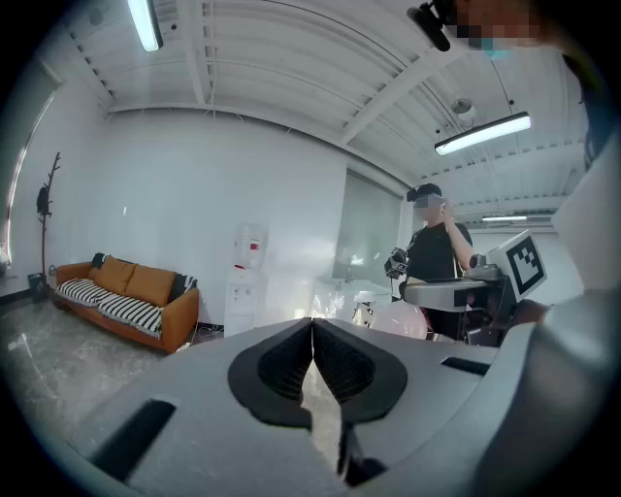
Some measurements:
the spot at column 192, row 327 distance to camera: 1.25 meters
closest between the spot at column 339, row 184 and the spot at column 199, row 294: the spot at column 199, row 294
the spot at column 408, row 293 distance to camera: 0.16 meters
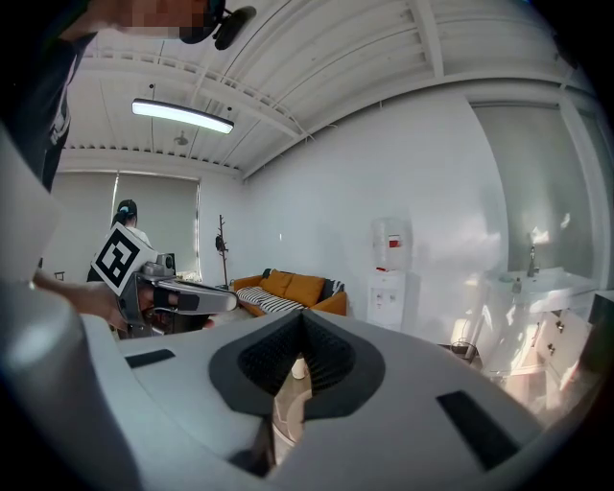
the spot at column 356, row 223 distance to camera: 1.58 meters
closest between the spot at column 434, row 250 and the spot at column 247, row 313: the spot at column 434, row 250
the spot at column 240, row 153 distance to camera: 2.51 meters
